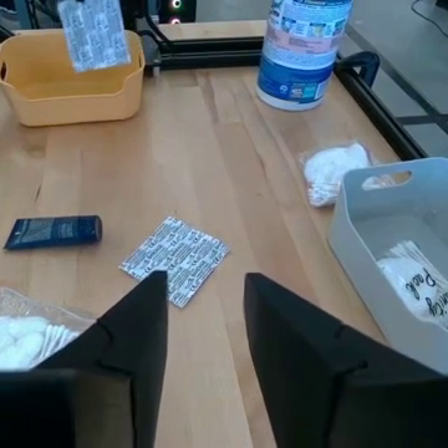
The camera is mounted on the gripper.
Input: Is the target, the grey-white plastic bin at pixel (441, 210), left or right of where the fingers are?
[A] left [B] right
Output: [B]
Input: How deep is the grey-white plastic bin relative to the fingertips, in the gripper's pointing direction?
[A] 32.3 cm [B] 55.1 cm
Output: [A]
